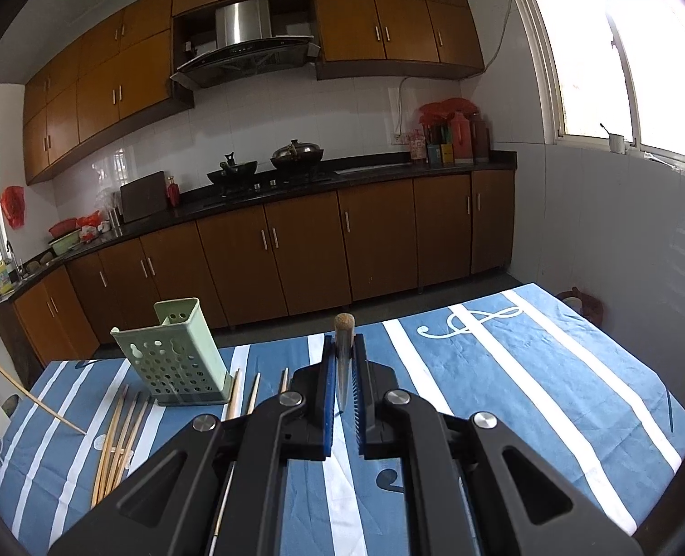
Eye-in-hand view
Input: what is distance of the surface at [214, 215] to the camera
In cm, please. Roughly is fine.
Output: 132
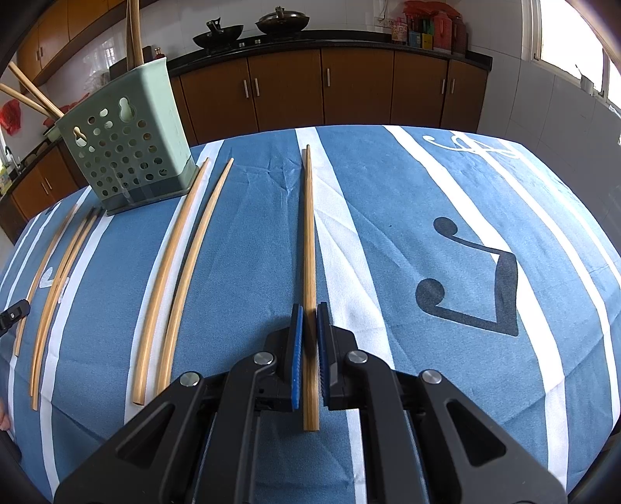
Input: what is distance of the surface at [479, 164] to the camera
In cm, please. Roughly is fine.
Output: 25
